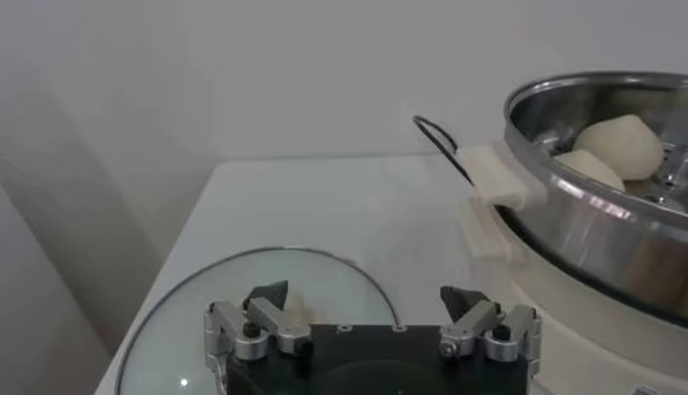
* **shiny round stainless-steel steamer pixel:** <620, 245>
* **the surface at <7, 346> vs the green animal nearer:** No green animal in view
